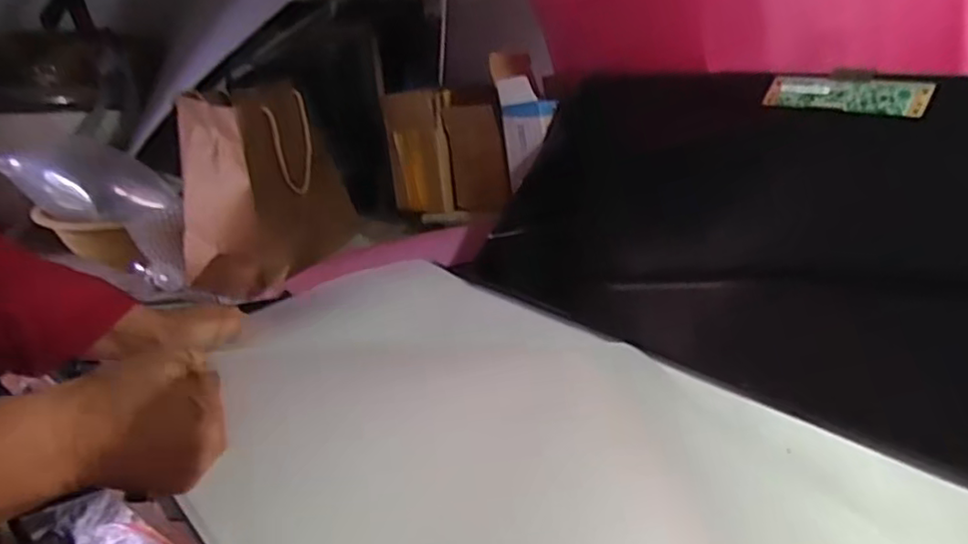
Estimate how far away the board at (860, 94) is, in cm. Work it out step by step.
Opposite edges: (767, 91), (930, 101)
Actual size ≈ 16.9 cm
Apparent size = √((930 − 767)² + (101 − 91)²) = 163 px
Focal length ≈ 650 px
Depth = focal length × actual size ÷ apparent size = 650 × 16.9 ÷ 163 = 67.4 cm
